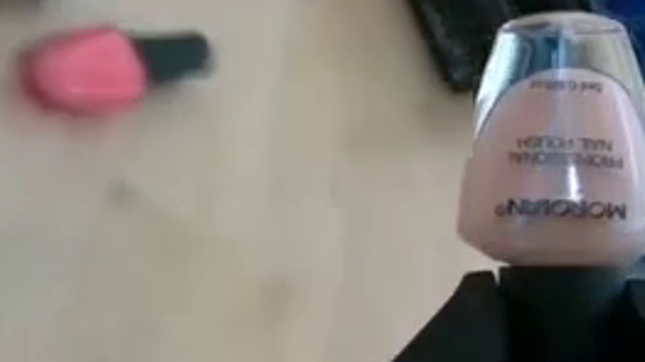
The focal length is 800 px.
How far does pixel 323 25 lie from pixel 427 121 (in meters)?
0.073

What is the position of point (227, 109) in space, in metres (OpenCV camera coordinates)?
(-0.032, -0.025, 0.292)

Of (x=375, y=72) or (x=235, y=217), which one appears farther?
(x=375, y=72)

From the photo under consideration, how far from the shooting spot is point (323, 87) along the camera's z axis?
0.339 m

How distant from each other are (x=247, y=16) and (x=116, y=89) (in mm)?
93

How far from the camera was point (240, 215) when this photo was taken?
0.908ft

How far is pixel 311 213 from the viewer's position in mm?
305

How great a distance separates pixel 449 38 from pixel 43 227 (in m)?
0.246

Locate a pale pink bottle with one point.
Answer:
(564, 168)

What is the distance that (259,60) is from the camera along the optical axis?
0.315 metres

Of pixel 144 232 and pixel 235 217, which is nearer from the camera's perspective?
pixel 144 232

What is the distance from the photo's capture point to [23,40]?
0.241 meters

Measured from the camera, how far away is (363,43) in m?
0.376

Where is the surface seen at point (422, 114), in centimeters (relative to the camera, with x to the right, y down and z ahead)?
(5.0, -3.3, 39.3)

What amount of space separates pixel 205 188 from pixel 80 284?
0.058 meters

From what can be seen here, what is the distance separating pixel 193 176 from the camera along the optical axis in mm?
269

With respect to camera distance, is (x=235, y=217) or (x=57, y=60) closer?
(x=57, y=60)

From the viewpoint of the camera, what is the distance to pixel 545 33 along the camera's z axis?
0.101m
